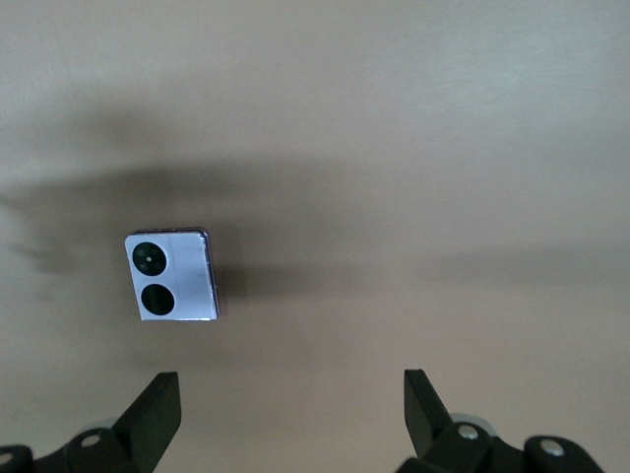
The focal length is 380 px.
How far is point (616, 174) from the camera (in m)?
0.291
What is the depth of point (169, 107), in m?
0.311
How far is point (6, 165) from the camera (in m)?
0.341
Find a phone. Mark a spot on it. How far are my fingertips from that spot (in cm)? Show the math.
Where the fingertips would meet: at (292, 376), depth ~ 16.4 cm
Phone: at (169, 258), depth ~ 33.2 cm
Forward = object depth - fingertip depth = 33.2 - 16.4 = 16.8 cm
Right of the fingertips ~ -11.8 cm
Down from the fingertips ~ -4.2 cm
Total distance = sqrt(forward**2 + right**2 + down**2) = sqrt(16.8**2 + (-11.8)**2 + (-4.2)**2) = 21.0 cm
